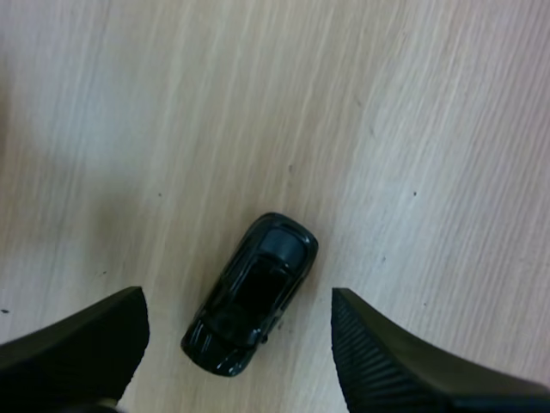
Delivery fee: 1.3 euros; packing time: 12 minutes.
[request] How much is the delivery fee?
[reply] 1.3 euros
[request] Please tell me the depth of the car at pixel x=251, y=295 as seen from the camera. (in centimetres)
[reply] Measured from the camera, the car at pixel x=251, y=295 is 12.0 cm away.
[request] Between the car at pixel x=251, y=295 and the spot at pixel x=476, y=261, how far is it, in centimetres?
[reply] The actual distance between the spot at pixel x=476, y=261 and the car at pixel x=251, y=295 is close to 9.9 cm.
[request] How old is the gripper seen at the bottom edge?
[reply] The photo can't tell me how old the gripper is.
[request] When you look at this picture and think about how far things are from the camera, which would you say is nearer, the spot at pixel x=7, y=305 or the spot at pixel x=138, y=311?
[reply] Looking at the spot at pixel x=7, y=305 and the spot at pixel x=138, y=311, what sits nearer the lens is the spot at pixel x=138, y=311.
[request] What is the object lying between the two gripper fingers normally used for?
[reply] It looks like a toy, so it is normally used for play or display.
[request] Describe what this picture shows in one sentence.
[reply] A small, shiny black toy car sits on a light surface with a wood-like grain.
